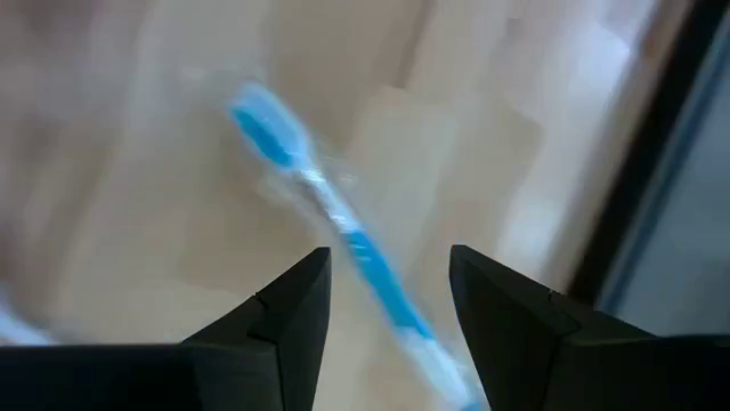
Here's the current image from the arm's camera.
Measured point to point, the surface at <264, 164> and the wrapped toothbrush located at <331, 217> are 3.3cm apart.
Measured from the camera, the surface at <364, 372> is 16.9cm away.
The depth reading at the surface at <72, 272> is 12.4cm.
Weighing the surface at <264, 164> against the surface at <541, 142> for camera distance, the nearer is the surface at <264, 164>.
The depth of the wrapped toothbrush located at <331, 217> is 14.9cm.
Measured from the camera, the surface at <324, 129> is 14.1cm away.
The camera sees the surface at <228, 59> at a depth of 12.6cm.
